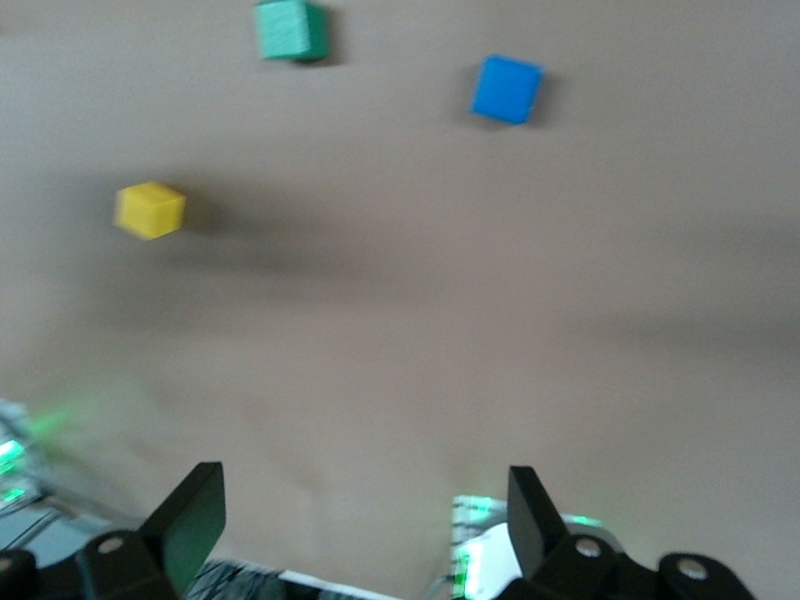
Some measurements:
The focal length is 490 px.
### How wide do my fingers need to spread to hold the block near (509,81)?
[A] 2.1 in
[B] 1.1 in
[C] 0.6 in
[A] 2.1 in

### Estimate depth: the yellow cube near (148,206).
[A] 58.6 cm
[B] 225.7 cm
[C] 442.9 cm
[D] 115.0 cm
[A] 58.6 cm

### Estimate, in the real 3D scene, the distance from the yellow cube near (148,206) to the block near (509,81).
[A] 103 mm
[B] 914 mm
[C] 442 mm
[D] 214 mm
[C] 442 mm

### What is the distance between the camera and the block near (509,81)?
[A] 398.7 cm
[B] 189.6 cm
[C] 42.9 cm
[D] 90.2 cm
[C] 42.9 cm

